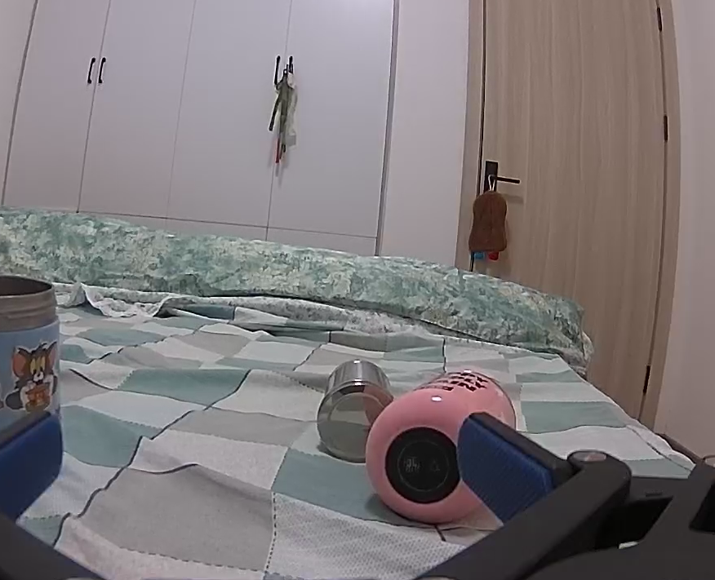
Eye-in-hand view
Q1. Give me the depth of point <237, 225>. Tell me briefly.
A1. Roughly 2.38 m from the viewpoint.

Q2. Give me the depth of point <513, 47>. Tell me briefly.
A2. Roughly 2.29 m from the viewpoint.

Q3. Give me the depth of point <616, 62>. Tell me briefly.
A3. Roughly 2.26 m from the viewpoint.

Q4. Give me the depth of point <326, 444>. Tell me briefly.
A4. Roughly 0.46 m from the viewpoint.

